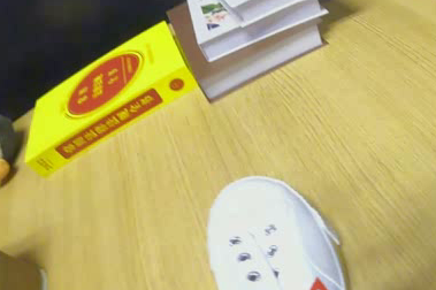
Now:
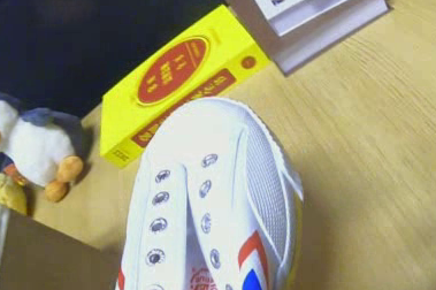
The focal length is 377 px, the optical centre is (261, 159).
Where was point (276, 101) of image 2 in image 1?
[197, 128]
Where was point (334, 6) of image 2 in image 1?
[267, 36]
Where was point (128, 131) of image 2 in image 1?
[54, 141]
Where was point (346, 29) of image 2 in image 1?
[276, 60]
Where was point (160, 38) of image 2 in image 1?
[98, 49]
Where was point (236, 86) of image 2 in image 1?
[160, 108]
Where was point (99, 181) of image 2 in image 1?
[22, 187]
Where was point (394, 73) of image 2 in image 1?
[313, 109]
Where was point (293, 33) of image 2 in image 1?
[224, 60]
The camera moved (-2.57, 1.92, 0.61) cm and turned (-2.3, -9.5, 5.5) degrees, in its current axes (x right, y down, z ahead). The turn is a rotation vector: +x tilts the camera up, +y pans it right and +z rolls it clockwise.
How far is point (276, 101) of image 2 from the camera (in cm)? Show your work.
Same point in image 1: (197, 128)
Lens distortion: too large to triangulate
Depth: about 41.4 cm
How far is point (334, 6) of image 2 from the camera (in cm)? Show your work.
Same point in image 1: (267, 36)
Lens distortion: too large to triangulate
Depth: about 39.1 cm
